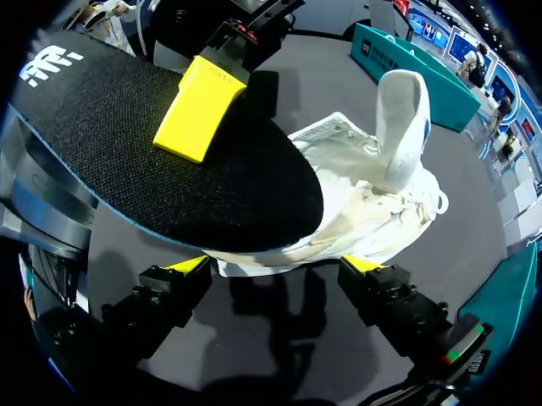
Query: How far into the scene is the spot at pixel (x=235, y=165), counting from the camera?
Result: It's roughly 7.3 centimetres from the lens.
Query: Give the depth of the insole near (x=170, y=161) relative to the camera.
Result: 5.6 centimetres.
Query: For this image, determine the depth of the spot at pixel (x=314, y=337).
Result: The depth is 14.1 centimetres.
